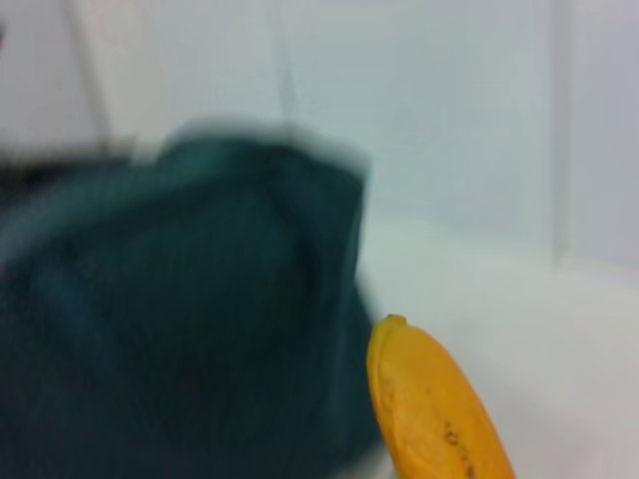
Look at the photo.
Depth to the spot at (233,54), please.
Approx. 825 millimeters
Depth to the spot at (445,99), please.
Approx. 565 millimeters
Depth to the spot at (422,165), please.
Approx. 616 millimeters
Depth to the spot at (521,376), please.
Approx. 463 millimeters
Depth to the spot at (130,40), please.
Approx. 1115 millimeters
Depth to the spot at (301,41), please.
Approx. 701 millimeters
